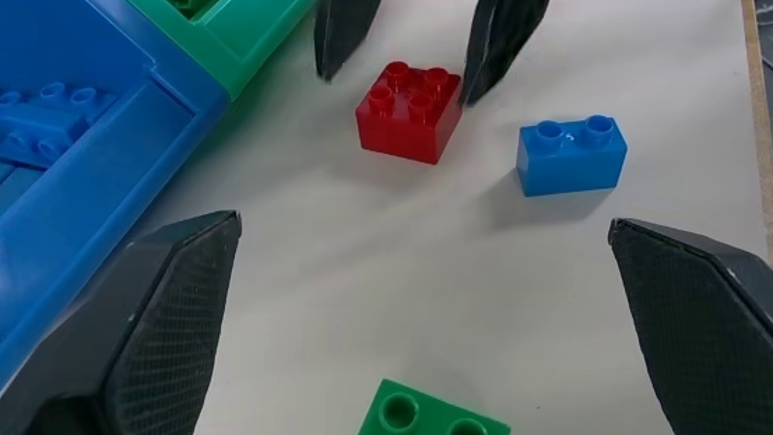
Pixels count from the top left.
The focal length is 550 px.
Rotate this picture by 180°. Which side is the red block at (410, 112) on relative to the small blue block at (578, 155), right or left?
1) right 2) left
1
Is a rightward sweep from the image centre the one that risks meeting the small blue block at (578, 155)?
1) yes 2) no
1
